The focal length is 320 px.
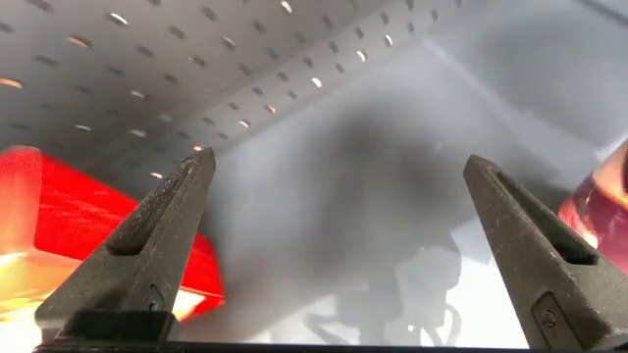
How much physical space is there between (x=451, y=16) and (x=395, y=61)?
0.191 feet

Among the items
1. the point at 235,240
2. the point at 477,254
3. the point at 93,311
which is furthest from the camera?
the point at 235,240

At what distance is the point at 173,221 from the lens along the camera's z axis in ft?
0.291

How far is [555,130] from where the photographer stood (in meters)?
0.227

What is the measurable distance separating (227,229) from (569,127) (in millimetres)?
264

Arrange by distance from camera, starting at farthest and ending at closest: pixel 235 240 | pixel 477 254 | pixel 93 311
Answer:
pixel 235 240
pixel 477 254
pixel 93 311

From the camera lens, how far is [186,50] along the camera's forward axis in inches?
8.25

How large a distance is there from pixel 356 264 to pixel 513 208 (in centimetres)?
13.7

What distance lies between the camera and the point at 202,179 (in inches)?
4.44

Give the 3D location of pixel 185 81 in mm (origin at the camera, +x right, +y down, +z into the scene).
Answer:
(-91, -70, 227)

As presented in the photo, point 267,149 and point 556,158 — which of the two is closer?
point 556,158

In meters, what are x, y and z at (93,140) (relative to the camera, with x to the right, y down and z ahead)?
(-0.162, -0.029, 0.235)

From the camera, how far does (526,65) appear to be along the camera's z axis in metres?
0.256

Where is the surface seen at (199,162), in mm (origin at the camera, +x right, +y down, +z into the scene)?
(-39, -6, 111)

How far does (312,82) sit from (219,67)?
8.1 centimetres

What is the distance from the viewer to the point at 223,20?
205mm

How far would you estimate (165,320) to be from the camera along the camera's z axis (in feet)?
0.218

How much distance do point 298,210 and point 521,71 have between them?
20.9 centimetres

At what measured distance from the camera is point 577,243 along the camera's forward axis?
80mm

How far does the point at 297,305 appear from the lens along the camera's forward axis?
21.5 centimetres

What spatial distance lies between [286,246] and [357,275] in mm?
56

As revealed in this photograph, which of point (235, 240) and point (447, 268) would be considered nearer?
point (447, 268)

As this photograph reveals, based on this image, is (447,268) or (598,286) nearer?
(598,286)
